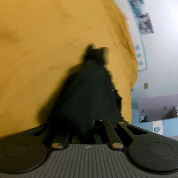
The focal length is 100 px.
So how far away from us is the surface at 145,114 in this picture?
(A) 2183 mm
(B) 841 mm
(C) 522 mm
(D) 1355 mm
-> (A)
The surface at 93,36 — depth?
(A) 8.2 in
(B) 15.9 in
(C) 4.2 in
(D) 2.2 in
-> (B)
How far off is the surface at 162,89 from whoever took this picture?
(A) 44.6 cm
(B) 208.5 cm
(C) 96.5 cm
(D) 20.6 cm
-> (B)
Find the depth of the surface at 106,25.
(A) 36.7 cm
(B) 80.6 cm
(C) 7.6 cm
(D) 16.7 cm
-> (B)
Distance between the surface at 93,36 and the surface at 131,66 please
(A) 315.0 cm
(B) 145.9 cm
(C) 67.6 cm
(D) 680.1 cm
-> (B)
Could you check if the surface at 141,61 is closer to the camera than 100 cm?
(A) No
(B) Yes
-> (A)
